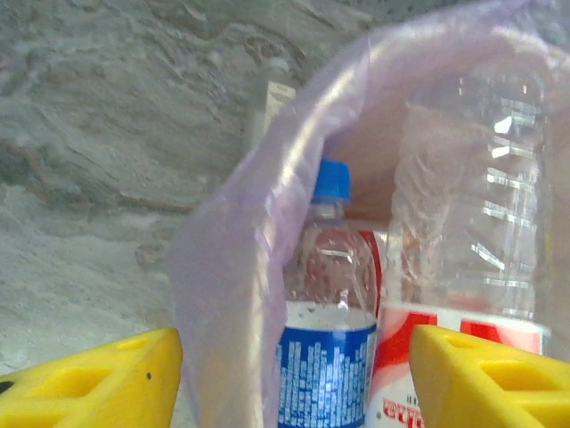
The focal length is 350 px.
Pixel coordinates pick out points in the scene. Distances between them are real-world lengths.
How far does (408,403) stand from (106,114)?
15.39 inches

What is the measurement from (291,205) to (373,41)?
6.8 cm

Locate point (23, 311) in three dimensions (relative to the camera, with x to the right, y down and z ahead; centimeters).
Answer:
(-23.2, 8.5, 30.2)

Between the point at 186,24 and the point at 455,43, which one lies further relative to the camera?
the point at 186,24

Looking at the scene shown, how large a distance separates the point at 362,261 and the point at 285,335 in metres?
0.05

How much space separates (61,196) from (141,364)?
333mm

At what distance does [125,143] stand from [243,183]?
33.0 cm

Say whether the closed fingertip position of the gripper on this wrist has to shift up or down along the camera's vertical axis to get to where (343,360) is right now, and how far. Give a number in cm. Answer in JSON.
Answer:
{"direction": "down", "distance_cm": 2.4}

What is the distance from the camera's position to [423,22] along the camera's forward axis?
0.13 meters

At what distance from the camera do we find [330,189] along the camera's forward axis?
0.522 feet

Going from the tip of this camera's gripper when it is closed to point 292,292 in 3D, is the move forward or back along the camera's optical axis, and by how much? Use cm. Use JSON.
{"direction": "forward", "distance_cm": 5.2}

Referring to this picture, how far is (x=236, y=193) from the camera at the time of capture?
0.324ft

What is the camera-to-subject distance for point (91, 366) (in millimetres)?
70

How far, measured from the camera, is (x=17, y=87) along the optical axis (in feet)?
1.16

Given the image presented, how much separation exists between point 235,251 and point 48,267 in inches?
12.23

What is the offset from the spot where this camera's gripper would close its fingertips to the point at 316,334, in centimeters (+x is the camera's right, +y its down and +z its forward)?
(1.0, 1.3, 4.7)

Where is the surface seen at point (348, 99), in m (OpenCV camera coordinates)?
(0.019, -0.036, 0.111)

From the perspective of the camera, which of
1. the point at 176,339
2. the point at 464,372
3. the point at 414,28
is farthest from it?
the point at 414,28

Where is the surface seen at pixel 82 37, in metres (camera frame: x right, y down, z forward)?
(-0.235, -0.200, 0.392)

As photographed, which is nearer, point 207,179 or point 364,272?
point 364,272

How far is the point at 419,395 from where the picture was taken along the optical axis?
0.284 ft

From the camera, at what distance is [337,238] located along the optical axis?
0.16 meters

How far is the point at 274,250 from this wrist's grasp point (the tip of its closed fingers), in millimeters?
28

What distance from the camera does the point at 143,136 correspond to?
385 mm

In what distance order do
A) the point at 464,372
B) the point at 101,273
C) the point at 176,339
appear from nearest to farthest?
the point at 464,372, the point at 176,339, the point at 101,273

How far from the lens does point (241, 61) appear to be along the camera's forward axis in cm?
46.3

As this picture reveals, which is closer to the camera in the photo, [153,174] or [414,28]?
[414,28]
